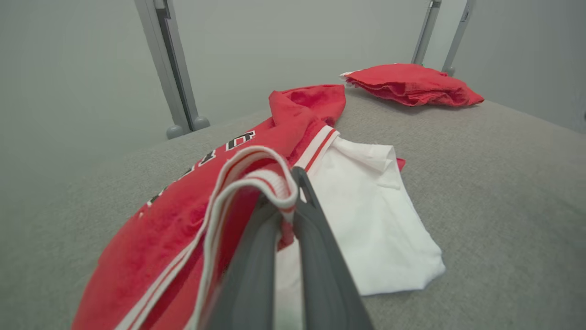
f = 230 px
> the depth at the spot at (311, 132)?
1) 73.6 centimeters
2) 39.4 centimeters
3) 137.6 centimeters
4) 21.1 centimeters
4)
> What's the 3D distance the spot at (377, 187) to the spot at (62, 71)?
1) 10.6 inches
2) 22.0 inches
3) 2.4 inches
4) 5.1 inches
2)
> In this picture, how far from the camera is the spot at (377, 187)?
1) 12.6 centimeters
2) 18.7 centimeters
2)
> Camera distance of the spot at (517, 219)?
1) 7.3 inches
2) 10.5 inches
1)
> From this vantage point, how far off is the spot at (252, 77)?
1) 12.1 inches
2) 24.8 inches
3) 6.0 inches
2)
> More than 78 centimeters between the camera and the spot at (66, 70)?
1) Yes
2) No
2)
